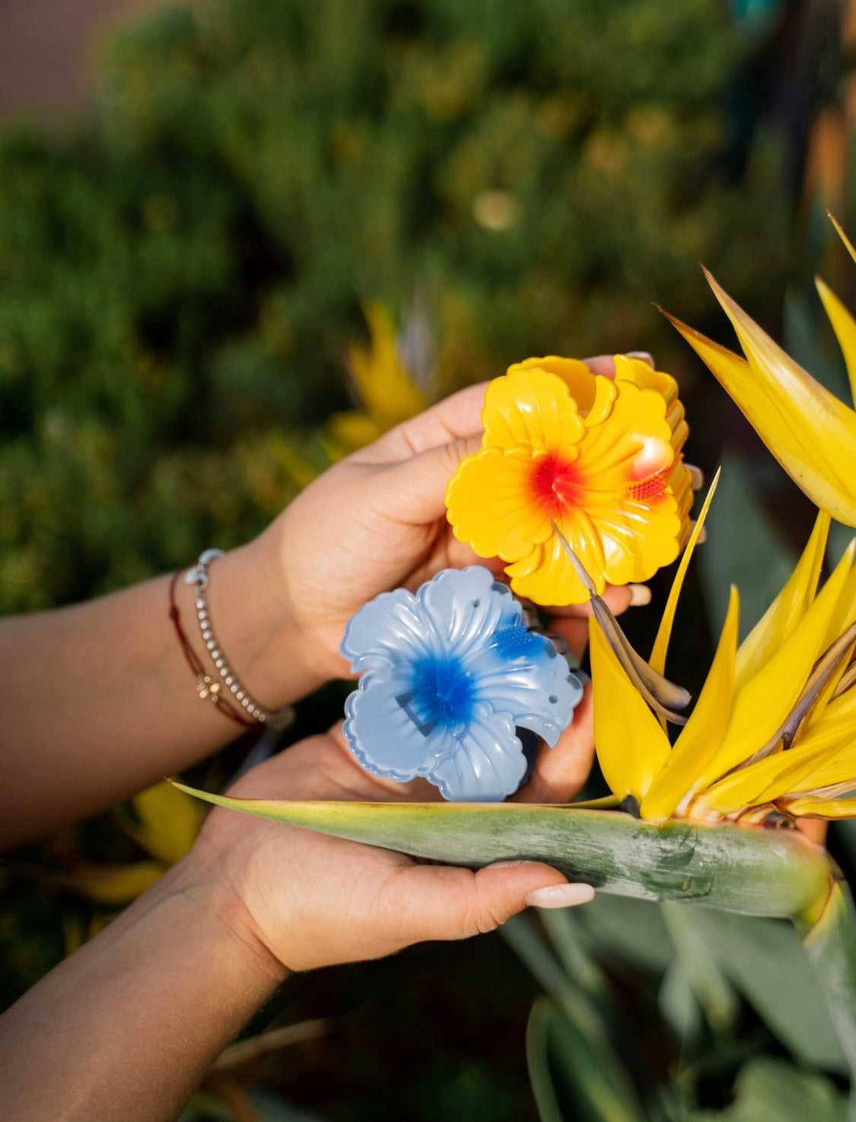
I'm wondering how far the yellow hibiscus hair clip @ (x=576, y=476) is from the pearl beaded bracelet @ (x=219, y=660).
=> about 164 mm
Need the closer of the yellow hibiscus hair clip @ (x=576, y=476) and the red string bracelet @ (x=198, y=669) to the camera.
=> the yellow hibiscus hair clip
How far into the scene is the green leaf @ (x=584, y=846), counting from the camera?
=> about 348 mm
